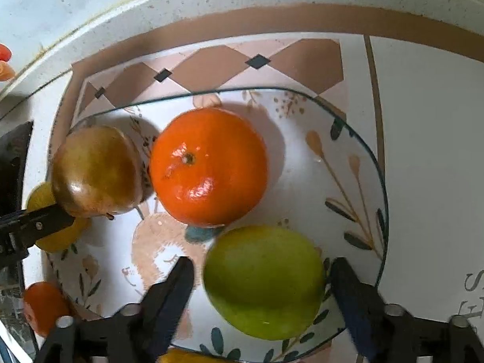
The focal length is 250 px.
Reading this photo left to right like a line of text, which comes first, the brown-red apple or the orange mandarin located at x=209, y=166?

the brown-red apple

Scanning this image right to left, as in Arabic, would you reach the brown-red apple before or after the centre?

after

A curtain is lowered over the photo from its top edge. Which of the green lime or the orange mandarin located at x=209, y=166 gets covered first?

the orange mandarin

